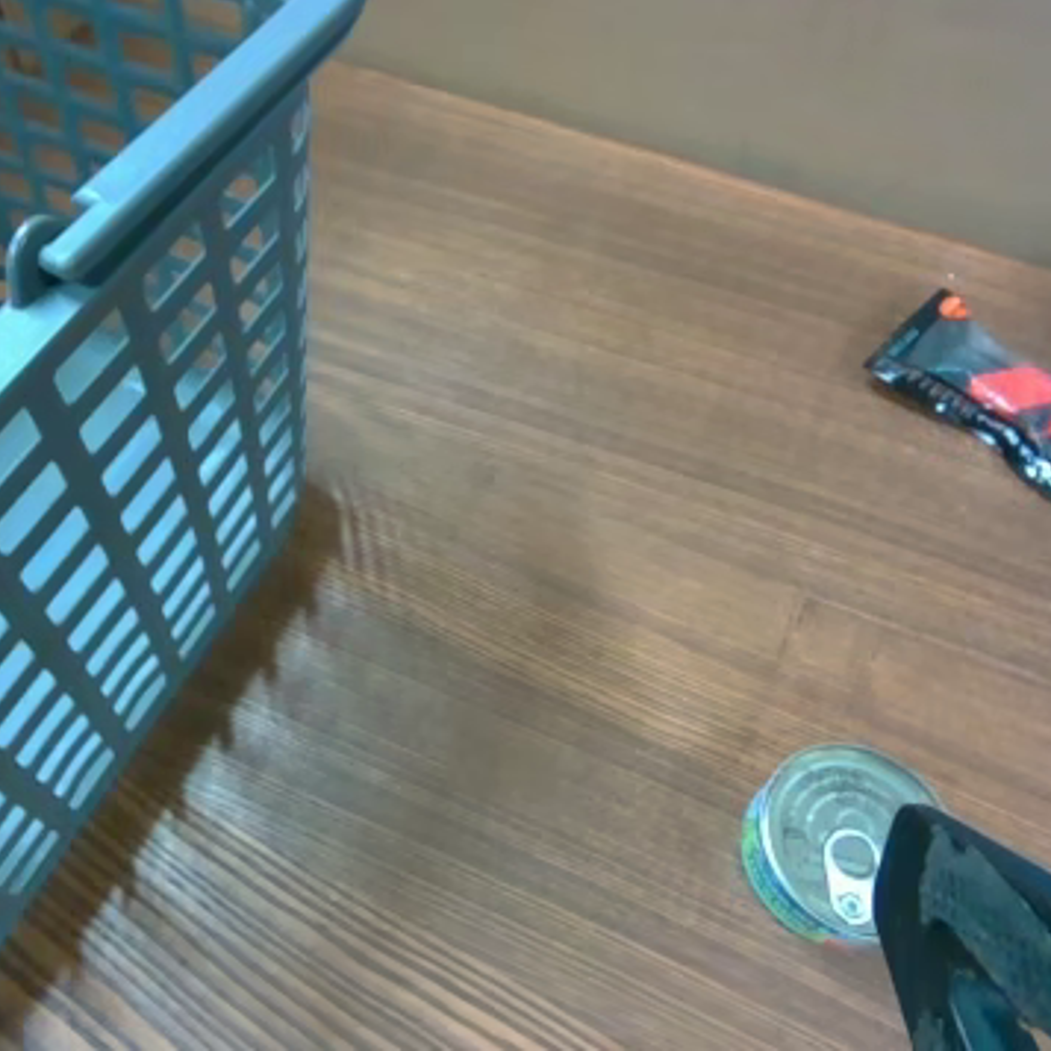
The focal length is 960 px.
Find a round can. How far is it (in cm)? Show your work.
Position in the image: (828, 802)
Endpoints: (788, 926), (869, 750)
Apparent size = √((869 − 788)² + (926 − 750)²) = 194 px
Real size ≈ 7.7 cm
Distance from the camera = focal length × real size ÷ apparent size = 960 × 7.7 ÷ 194 = 38.1 cm
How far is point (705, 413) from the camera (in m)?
0.521
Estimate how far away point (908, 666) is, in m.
0.439
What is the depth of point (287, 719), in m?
0.437
